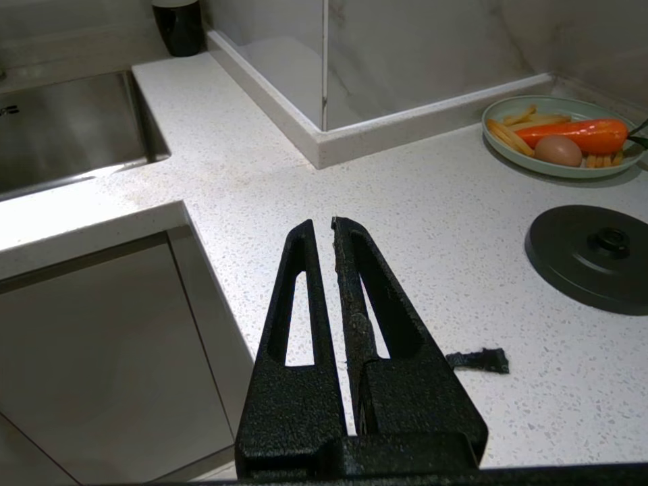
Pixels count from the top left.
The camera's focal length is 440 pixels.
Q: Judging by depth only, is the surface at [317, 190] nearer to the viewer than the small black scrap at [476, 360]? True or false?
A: false
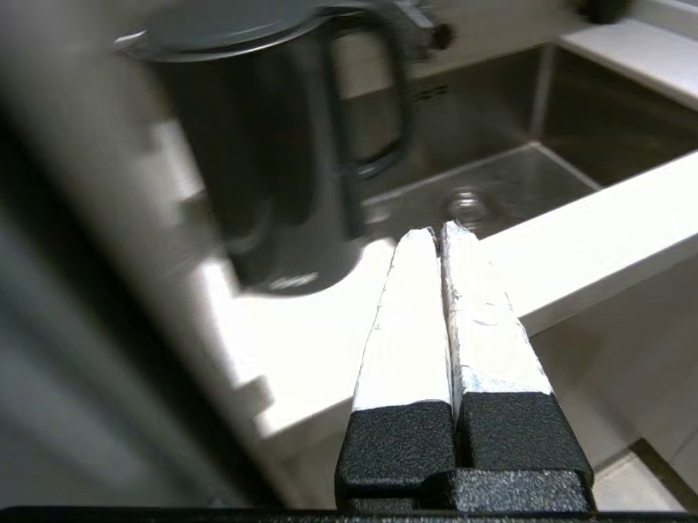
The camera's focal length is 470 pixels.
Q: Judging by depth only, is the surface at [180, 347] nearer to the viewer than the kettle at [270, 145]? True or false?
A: true
